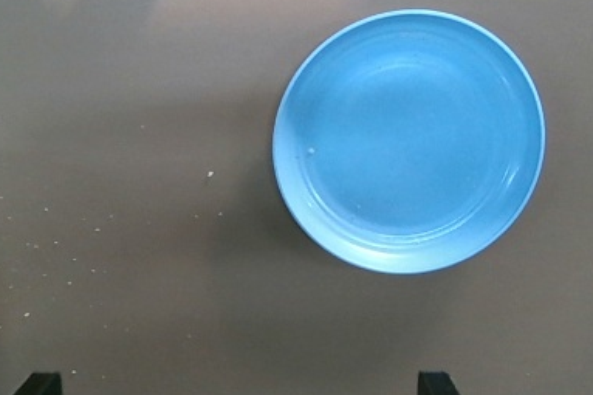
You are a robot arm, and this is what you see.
Moving straight along its axis, the tool tip reaches the level of the blue plate at (409, 141) after 301 mm.
With the gripper as reference, the blue plate at (409, 141) sits to the right.
